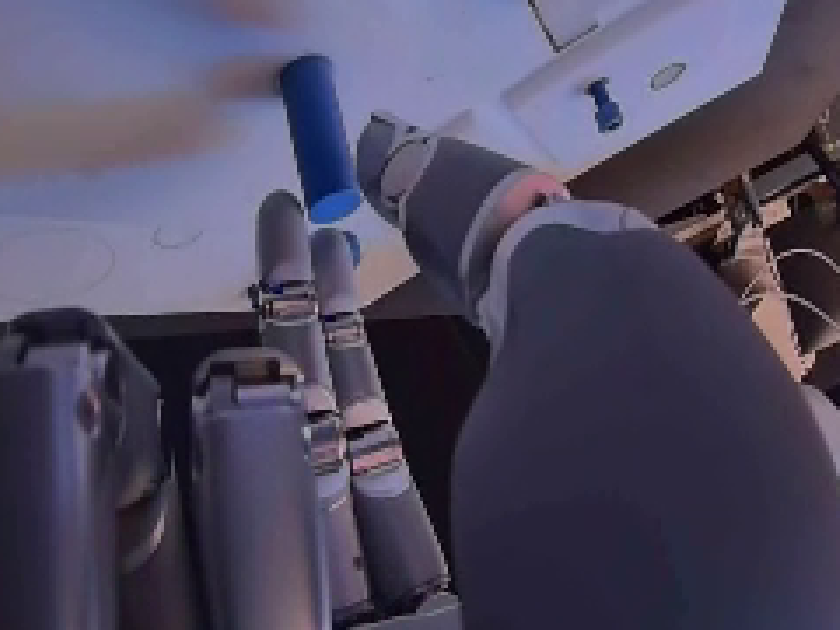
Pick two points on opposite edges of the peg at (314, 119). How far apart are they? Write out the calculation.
Actual span ≈ 4.3 cm
Edge pixels: (300, 57), (339, 220)
Span in pixels = √((339 - 300)² + (220 - 57)²) = 168 px
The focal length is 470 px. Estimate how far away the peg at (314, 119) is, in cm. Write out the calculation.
Depth = focal length · actual span / span in pixels = 470 · 4.3 / 168 = 12.0 cm
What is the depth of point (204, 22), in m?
0.108
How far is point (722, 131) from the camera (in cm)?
39.9
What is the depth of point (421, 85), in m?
0.178
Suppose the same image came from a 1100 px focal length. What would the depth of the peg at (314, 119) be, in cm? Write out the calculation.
Depth = focal length · actual span / span in pixels = 1100 · 4.3 / 168 = 28.2 cm
